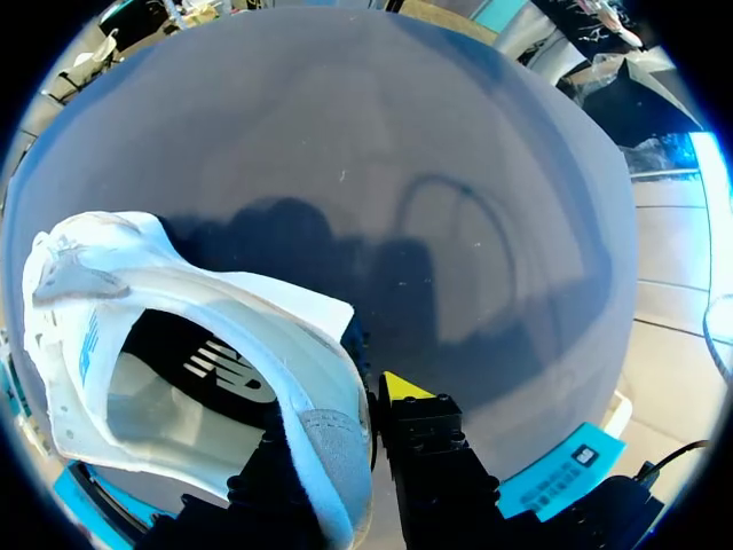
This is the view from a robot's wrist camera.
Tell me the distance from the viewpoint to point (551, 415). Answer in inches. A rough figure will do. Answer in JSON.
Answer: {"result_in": 9}
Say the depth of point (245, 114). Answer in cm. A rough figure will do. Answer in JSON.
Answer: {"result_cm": 13}
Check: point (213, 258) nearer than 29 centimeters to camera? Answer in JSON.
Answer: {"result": true}
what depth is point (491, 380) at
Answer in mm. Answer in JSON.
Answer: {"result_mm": 197}
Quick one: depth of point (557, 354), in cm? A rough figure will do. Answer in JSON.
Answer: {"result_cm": 22}
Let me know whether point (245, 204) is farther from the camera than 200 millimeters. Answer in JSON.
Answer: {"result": false}
